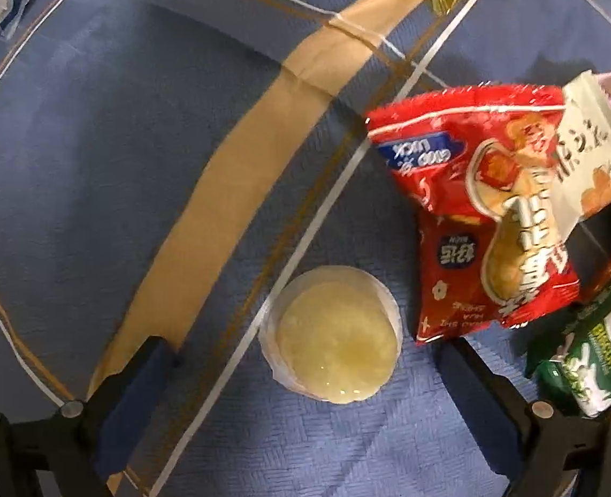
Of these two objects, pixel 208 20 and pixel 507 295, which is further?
pixel 208 20

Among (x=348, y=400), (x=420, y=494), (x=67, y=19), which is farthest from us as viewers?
(x=67, y=19)

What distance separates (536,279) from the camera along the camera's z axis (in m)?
0.075

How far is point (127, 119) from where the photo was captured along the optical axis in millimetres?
116

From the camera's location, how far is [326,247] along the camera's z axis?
0.112m

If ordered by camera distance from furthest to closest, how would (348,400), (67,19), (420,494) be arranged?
(67,19), (420,494), (348,400)

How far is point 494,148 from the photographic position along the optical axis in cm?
7.9

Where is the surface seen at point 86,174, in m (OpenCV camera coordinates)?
(-0.092, -0.031, 0.114)

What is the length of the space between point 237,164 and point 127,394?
3.32 inches

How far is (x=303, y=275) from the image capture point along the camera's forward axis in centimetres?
11.0

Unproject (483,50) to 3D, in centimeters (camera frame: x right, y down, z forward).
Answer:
(8.7, -9.7, 12.3)

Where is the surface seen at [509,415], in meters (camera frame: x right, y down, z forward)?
(0.050, 0.041, 0.062)

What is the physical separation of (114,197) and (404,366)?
12.6 cm

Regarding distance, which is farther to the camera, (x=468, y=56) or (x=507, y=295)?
(x=468, y=56)

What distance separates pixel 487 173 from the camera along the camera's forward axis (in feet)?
0.259

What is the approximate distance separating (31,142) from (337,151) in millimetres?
149

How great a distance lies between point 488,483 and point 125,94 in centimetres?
23.6

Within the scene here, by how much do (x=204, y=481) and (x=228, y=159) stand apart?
0.411 feet

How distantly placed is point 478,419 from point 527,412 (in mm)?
18

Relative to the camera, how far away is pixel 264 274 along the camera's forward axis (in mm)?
111

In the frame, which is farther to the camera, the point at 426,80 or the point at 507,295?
the point at 426,80

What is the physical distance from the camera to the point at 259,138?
0.379ft

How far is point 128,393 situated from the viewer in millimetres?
74
